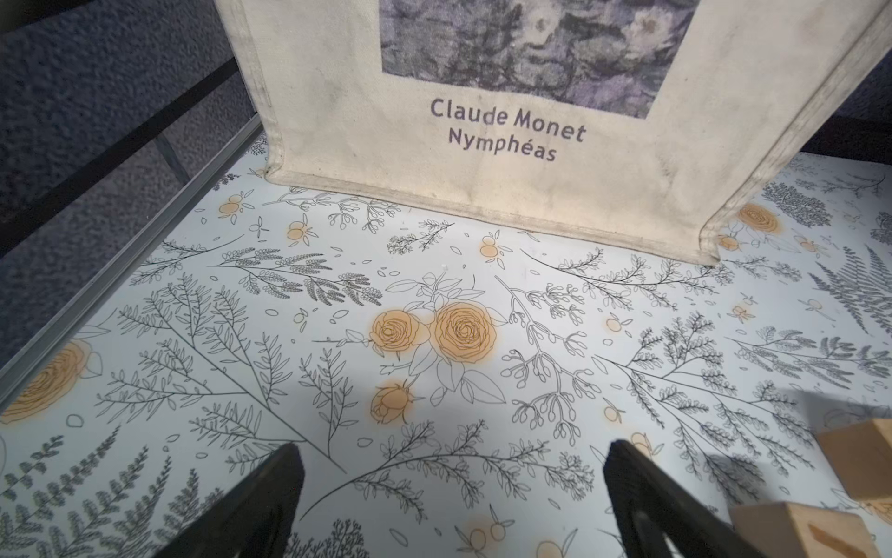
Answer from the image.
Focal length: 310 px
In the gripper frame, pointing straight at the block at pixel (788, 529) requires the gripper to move down.
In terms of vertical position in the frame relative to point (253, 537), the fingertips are further up.
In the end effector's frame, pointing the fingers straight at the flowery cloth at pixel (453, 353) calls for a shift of 0.2 centimetres to the right and 3.1 centimetres down.
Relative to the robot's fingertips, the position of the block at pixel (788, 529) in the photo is lower.
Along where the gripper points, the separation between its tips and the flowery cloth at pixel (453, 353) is 8.1 centimetres.
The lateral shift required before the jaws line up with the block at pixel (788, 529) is 13.3 centimetres to the right.
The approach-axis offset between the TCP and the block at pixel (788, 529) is 0.5 centimetres.
